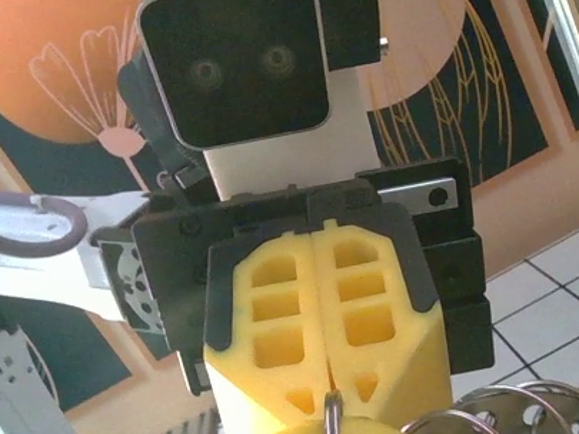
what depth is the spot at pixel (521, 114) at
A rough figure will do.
31 inches.

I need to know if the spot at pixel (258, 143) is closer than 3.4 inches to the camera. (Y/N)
N.

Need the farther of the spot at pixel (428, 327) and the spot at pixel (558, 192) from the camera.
The spot at pixel (558, 192).

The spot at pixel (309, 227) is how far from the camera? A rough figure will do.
6 inches.

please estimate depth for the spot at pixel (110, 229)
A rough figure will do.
12 inches.

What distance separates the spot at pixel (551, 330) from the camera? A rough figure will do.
24 inches.

